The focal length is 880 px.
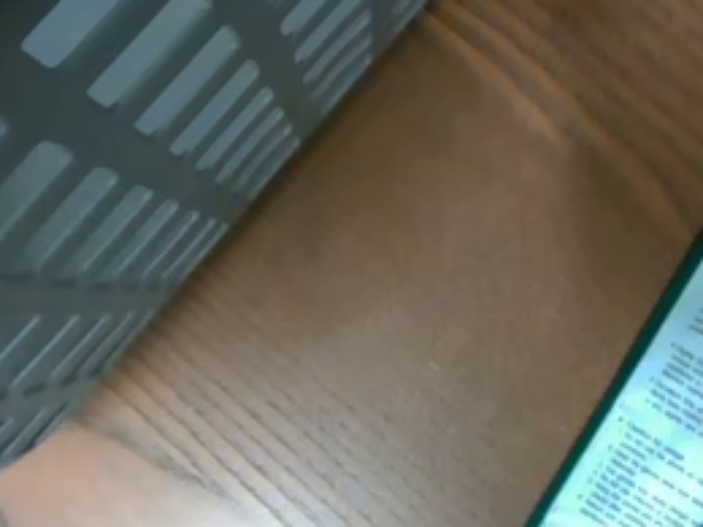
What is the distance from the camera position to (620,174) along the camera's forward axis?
13.14 inches

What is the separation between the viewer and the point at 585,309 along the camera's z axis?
32.9 centimetres

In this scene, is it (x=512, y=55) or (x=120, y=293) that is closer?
(x=120, y=293)

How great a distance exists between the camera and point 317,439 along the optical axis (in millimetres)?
338

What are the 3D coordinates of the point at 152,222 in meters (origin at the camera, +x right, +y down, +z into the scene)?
(-0.048, -0.010, 0.235)

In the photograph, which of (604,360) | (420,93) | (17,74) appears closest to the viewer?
(17,74)

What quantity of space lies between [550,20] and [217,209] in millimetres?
159

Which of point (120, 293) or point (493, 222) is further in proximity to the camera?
point (493, 222)

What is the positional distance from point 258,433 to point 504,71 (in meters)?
0.169

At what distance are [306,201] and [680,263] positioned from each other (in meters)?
0.147

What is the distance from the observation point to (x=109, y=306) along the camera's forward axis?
0.854ft

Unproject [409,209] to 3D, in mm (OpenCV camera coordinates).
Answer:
(24, -21, 344)

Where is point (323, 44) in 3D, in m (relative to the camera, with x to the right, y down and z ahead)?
(-0.006, -0.059, 0.243)

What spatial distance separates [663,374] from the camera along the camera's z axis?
31.7cm

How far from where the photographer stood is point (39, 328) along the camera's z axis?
225 mm

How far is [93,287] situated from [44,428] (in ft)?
0.300

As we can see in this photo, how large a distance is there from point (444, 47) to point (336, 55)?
0.102 meters

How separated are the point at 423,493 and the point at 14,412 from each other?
0.471ft

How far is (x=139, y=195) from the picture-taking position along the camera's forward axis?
0.700ft

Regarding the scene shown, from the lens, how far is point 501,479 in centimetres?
32.6

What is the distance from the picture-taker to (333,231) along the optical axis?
34.7 cm

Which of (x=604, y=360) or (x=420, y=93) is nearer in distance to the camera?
(x=604, y=360)

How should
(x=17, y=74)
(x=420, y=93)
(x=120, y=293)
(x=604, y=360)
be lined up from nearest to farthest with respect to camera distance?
(x=17, y=74) → (x=120, y=293) → (x=604, y=360) → (x=420, y=93)
